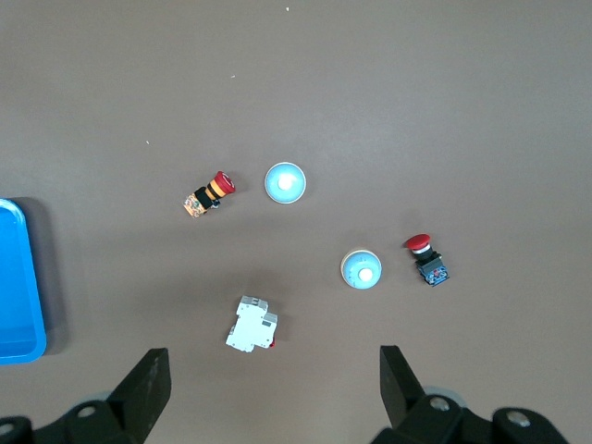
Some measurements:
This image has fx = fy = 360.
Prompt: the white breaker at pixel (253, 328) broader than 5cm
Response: Yes.

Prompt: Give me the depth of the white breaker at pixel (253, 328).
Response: 55.7cm.

